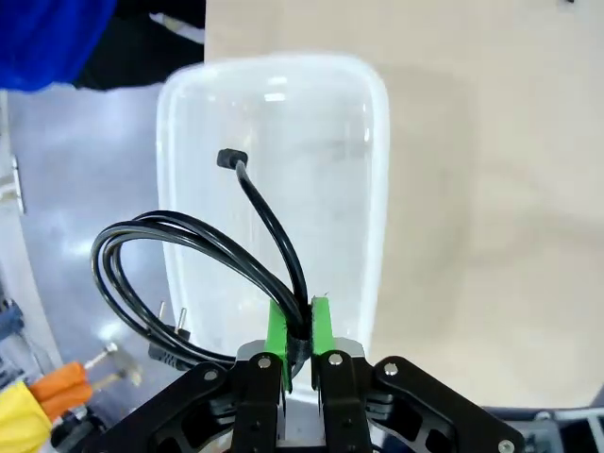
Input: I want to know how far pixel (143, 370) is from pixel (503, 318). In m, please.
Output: About 2.429 meters
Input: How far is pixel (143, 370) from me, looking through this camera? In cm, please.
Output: About 214.8 centimeters
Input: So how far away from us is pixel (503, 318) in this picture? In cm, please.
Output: About 35.3 centimeters
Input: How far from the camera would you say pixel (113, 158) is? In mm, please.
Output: About 1648 millimeters
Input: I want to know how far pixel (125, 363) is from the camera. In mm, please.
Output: About 2217 millimeters
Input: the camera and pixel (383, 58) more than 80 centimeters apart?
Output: No
